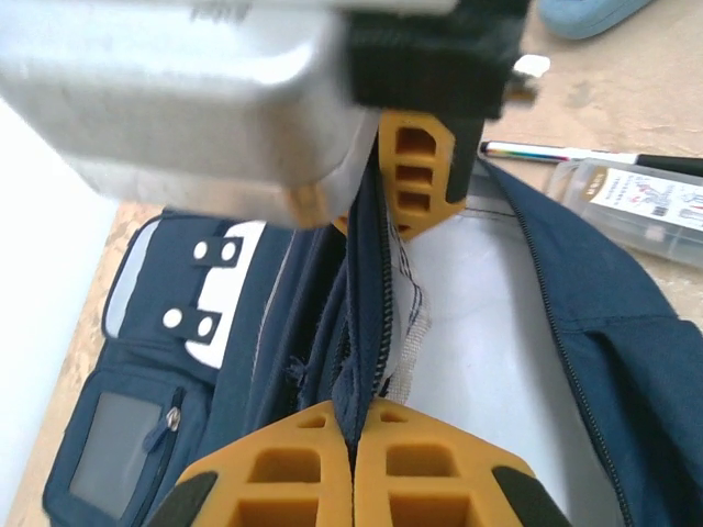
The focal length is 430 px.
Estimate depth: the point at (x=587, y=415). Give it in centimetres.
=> 18 centimetres.
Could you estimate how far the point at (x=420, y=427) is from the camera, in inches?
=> 3 inches.
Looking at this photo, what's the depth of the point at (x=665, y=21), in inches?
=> 11 inches.
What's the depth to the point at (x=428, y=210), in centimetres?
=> 12 centimetres.
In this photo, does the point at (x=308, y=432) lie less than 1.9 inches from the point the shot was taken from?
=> No.
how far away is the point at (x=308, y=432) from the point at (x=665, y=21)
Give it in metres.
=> 0.36 metres.
